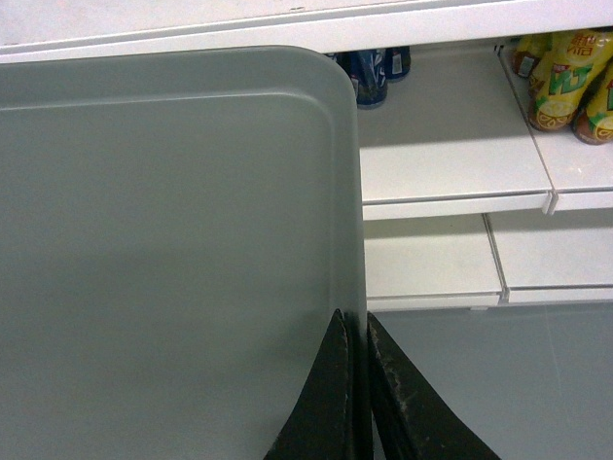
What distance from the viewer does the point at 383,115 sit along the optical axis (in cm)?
70.6

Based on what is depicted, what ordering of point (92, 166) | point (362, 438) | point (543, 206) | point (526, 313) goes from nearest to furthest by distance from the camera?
point (362, 438) → point (92, 166) → point (543, 206) → point (526, 313)

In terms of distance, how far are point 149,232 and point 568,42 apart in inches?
24.45

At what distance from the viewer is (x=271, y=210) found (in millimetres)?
129

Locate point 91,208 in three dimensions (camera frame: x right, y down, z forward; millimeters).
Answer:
(-74, -7, 136)

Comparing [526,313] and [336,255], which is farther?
[526,313]

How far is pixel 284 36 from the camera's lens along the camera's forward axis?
36.2cm

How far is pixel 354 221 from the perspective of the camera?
0.385 feet

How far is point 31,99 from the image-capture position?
0.173 m

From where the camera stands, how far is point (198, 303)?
0.372ft

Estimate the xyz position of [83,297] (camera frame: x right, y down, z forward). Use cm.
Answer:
(-6.7, 2.0, 11.8)

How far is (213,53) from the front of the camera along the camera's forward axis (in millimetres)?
152

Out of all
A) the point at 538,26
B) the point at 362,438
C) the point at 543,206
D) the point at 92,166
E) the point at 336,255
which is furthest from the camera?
the point at 543,206

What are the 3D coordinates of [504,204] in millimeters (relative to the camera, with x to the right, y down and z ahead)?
(305, -39, 594)

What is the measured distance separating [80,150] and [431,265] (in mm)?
761

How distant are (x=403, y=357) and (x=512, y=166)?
625 millimetres

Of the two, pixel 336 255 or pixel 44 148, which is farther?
pixel 44 148

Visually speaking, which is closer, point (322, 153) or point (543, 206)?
point (322, 153)

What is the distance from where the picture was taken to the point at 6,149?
157mm

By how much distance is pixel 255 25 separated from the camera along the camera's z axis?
357 millimetres

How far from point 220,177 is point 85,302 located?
0.058 m

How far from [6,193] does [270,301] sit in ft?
0.364

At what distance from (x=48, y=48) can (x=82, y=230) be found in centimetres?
35.9
